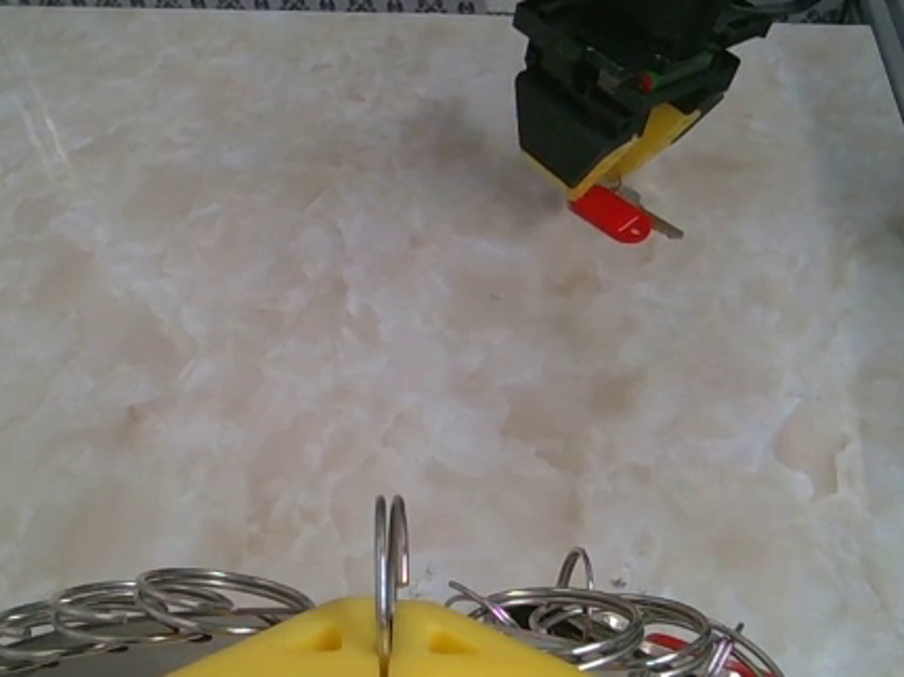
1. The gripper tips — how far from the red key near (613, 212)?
36.6 cm
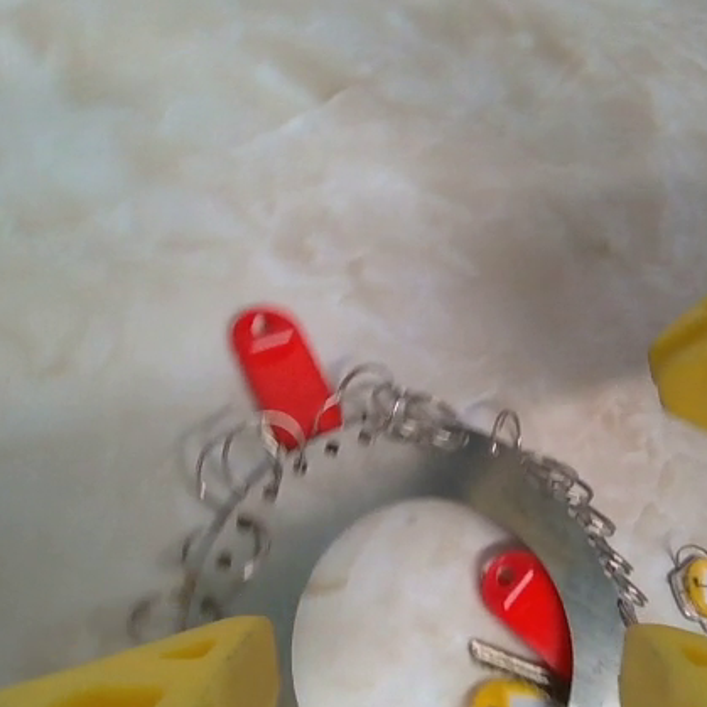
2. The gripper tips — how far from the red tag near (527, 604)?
12.1 cm
